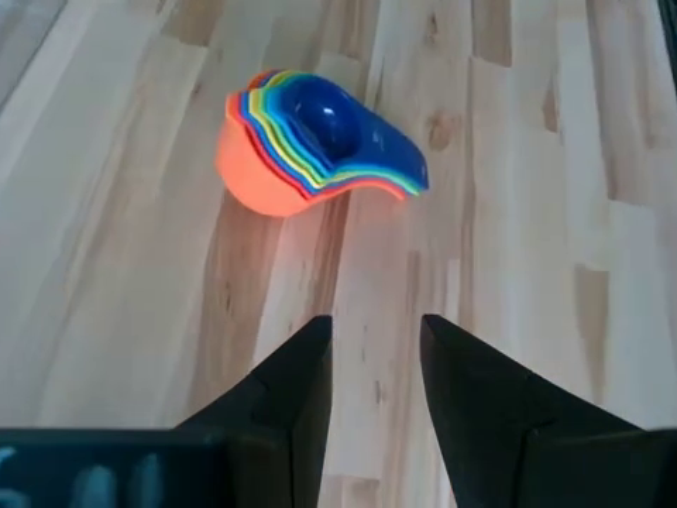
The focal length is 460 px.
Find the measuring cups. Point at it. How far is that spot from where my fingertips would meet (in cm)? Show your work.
Where the fingertips would meet: at (382, 338), depth ≈ 11.0 cm
Measuring cups: at (308, 141), depth ≈ 25.4 cm
Ahead = object depth − fingertip depth = 25.4 − 11.0 = 14.4 cm
Right of the fingertips ≈ -2.8 cm
Down from the fingertips ≈ -8.3 cm
Distance = √(ahead² + right² + down²) = √(14.4² + (-2.8)² + (-8.3)²) = 16.9 cm
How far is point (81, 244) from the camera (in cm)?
28.7
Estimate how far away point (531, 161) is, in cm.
38.8
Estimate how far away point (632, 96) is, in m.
0.446
